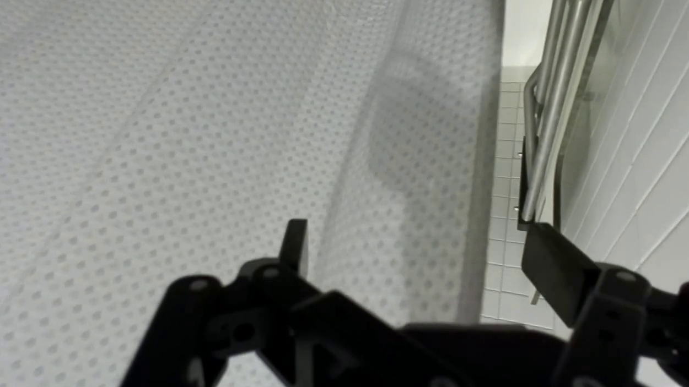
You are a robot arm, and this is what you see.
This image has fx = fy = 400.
The spot at pixel (568, 274) lies at roughly 13.1 centimetres from the camera.
The estimated depth of the spot at pixel (603, 299) from the camera is 9.8 centimetres.
Of the spot at pixel (634, 351) and the spot at pixel (558, 272), the more distant from the viewpoint is the spot at pixel (558, 272).
The Euclidean distance from the spot at pixel (178, 309) to the spot at pixel (233, 322) measures 1.8 centimetres.
The direct distance between the spot at pixel (568, 274) and the spot at pixel (558, 272) works out to 0.6 centimetres.
